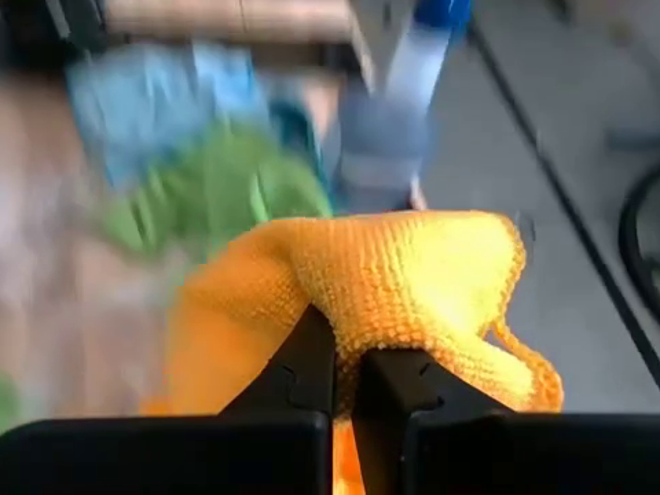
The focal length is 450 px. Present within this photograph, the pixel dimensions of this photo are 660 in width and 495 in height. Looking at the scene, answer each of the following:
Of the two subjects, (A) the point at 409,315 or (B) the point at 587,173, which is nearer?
(A) the point at 409,315

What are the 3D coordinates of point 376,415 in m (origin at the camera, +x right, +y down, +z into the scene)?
(0.007, 0.028, 0.074)

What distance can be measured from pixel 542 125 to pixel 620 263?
69.0 cm

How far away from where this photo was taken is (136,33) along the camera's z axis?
521 mm

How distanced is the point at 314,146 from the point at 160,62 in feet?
0.707

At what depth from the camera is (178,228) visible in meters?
0.414

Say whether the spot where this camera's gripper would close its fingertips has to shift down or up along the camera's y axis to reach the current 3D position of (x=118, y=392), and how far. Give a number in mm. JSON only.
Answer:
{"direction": "down", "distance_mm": 98}

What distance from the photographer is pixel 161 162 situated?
0.431 m

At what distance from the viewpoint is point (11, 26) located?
0.425 m

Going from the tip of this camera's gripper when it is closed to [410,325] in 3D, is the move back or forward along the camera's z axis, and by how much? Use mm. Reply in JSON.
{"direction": "back", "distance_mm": 26}

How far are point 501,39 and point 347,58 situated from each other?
2.079 meters

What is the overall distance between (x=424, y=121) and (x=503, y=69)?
2096mm

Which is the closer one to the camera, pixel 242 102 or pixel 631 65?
pixel 242 102

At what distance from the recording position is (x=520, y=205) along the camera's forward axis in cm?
177.3

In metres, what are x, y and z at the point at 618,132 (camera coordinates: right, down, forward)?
(1.318, -0.527, 2.110)

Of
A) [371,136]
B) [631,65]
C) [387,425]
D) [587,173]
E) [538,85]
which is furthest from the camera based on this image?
[631,65]

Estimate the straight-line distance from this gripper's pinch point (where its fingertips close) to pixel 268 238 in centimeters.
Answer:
3.1

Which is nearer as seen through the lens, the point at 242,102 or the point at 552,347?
the point at 242,102

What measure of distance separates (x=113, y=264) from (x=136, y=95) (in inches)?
7.43

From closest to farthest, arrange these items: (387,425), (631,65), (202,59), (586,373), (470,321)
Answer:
(387,425) → (470,321) → (202,59) → (586,373) → (631,65)

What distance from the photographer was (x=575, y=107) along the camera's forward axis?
7.159ft

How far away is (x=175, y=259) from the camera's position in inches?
16.18

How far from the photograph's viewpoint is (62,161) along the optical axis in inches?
16.79

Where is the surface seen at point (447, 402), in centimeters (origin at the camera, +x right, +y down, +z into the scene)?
(1.6, 2.1, 6.2)

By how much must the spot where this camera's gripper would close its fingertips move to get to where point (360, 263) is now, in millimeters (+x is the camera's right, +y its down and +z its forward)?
(3, -15, -13)

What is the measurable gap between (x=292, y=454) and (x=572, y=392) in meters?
1.663

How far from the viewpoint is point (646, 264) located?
1759mm
